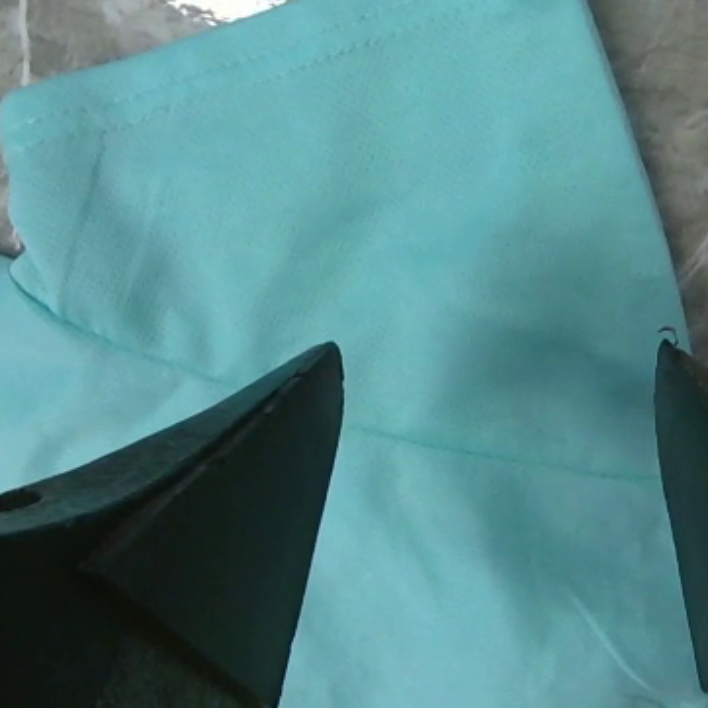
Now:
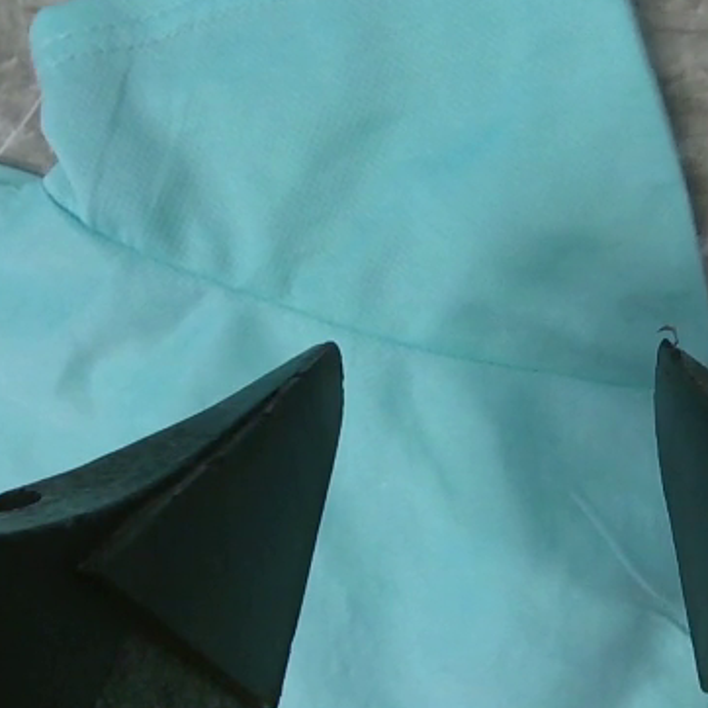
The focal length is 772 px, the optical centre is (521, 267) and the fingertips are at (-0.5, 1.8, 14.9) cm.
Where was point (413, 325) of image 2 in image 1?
[398, 416]
